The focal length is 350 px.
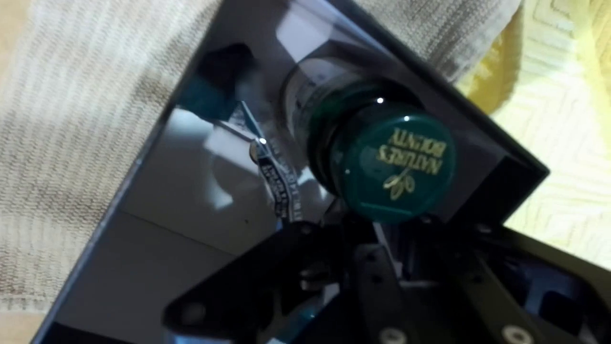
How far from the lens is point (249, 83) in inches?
7.77

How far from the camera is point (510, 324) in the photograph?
0.239 ft

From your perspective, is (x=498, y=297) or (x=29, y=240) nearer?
(x=498, y=297)

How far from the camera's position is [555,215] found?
271 mm

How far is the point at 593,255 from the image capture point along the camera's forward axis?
29.3 cm

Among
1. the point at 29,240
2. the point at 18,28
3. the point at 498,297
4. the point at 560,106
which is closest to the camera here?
the point at 498,297

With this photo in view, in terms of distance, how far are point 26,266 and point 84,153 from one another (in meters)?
0.089

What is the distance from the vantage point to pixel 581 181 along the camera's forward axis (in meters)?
0.262

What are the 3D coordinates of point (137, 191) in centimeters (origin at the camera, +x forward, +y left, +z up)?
(21.7, 10.5, -1.2)

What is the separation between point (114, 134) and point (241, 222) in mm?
93

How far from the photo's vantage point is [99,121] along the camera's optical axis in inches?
7.69

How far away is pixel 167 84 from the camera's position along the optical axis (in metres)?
0.193

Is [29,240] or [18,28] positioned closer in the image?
[18,28]

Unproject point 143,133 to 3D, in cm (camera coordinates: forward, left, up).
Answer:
(20.2, 9.5, 2.3)

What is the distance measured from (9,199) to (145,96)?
102 millimetres

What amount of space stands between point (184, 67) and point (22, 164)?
10.9cm

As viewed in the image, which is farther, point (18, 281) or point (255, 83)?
point (18, 281)

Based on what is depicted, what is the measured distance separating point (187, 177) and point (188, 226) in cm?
3.5

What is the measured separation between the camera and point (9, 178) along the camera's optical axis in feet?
0.658

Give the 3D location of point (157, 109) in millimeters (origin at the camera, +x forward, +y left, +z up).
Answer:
(197, 84, 36)

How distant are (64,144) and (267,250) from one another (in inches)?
6.24

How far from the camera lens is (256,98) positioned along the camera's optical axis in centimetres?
20.0

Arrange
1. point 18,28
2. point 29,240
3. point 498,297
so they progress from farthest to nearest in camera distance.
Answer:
point 29,240 > point 18,28 > point 498,297
